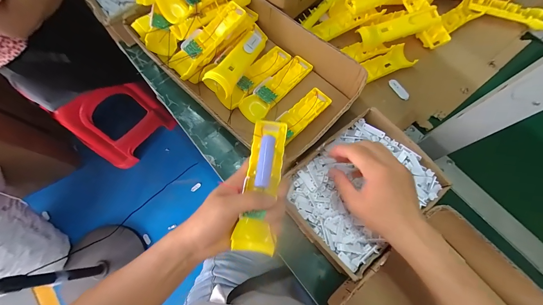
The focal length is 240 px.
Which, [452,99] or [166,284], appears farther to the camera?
[452,99]

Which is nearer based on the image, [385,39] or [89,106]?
[385,39]

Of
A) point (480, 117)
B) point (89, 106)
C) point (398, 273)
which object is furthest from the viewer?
point (89, 106)

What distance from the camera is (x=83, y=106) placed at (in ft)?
2.78

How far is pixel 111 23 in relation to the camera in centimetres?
45.9

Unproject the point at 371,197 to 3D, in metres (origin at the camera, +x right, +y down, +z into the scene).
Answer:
(0.118, 0.053, 0.278)

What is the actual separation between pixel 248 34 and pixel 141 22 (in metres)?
0.19

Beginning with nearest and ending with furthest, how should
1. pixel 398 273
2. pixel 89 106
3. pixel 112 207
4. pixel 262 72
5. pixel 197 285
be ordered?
1. pixel 398 273
2. pixel 262 72
3. pixel 197 285
4. pixel 89 106
5. pixel 112 207

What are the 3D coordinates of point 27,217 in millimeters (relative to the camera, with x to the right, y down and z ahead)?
(-945, 252, 913)

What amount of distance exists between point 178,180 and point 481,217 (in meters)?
1.01

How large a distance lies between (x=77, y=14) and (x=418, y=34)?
0.84 metres

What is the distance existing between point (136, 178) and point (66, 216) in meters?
0.36

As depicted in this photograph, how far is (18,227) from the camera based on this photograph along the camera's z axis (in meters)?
0.86

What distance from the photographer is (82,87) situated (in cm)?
81.3

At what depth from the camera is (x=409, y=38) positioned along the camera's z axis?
0.52 meters

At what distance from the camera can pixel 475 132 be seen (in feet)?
1.04

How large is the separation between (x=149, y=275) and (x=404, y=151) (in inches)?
15.05

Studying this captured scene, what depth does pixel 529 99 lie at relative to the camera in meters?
0.25

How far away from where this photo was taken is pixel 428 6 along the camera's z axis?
0.48m

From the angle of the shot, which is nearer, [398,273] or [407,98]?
[398,273]

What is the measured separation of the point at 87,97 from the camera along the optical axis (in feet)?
2.73

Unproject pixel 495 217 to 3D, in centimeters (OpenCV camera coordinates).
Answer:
(37.7, 10.9, 39.7)

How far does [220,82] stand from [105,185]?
1175 mm
